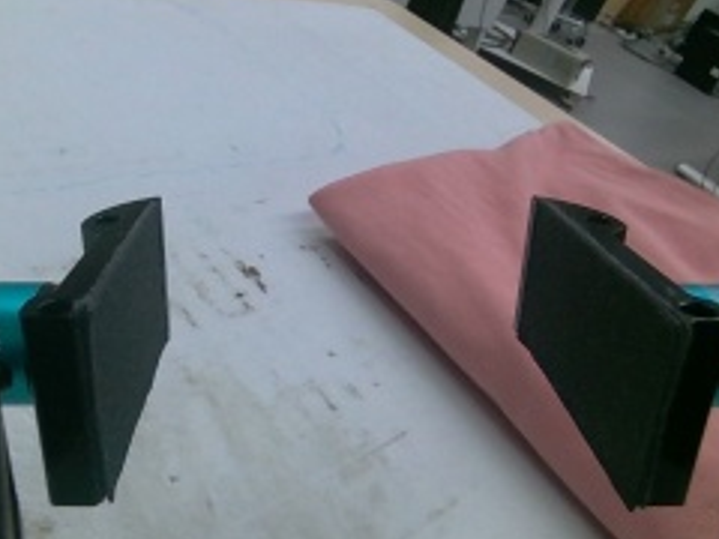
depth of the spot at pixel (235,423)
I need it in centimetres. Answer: 17.7cm
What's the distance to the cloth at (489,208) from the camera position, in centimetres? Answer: 26.7cm
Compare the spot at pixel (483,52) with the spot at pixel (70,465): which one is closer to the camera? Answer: the spot at pixel (70,465)
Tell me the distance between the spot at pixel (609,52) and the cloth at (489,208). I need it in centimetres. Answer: 451.6cm
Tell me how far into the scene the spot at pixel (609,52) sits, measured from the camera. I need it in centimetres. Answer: 428.7cm
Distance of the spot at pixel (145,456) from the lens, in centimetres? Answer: 15.9cm
